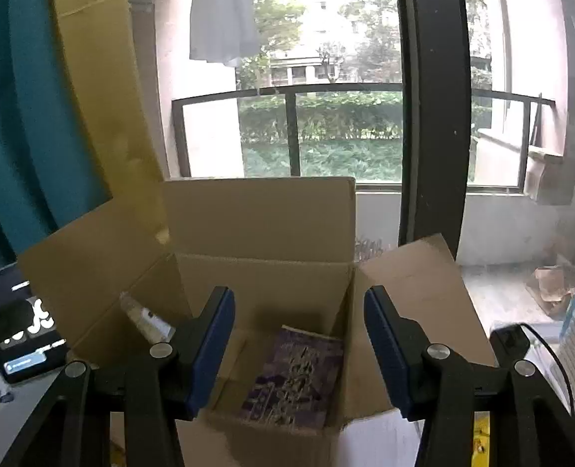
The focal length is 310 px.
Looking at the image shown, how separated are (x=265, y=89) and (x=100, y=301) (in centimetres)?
163.7

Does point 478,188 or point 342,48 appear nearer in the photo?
point 342,48

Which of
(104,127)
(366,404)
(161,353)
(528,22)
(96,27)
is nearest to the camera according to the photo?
(161,353)

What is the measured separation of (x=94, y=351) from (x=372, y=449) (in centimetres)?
32.4

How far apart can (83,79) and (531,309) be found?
6.654ft

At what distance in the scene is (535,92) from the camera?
4.462 feet

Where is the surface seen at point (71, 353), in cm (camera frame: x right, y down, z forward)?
(-22.9, 13.2, 24.9)

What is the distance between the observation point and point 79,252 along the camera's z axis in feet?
1.018

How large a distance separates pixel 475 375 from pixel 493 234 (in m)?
2.033

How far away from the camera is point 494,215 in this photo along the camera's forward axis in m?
1.606

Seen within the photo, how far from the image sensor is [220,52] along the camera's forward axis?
1.017 m

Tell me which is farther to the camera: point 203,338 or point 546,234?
point 546,234

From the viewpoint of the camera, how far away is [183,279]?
0.460 meters

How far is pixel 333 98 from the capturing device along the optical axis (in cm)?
161.1

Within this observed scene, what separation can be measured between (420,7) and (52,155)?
1.570 ft

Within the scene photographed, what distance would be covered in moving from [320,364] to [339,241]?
6.43 inches

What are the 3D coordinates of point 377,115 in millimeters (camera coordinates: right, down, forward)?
(516, -674, 1615)

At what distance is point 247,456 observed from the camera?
0.638 feet

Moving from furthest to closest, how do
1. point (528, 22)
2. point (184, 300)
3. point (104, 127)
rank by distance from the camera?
point (528, 22) → point (184, 300) → point (104, 127)

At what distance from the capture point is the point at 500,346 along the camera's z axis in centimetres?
25.9

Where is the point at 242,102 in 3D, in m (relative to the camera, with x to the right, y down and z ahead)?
(-0.280, -0.788, 1.723)

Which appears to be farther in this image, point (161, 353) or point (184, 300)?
point (184, 300)

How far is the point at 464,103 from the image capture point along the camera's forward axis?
10.62 inches
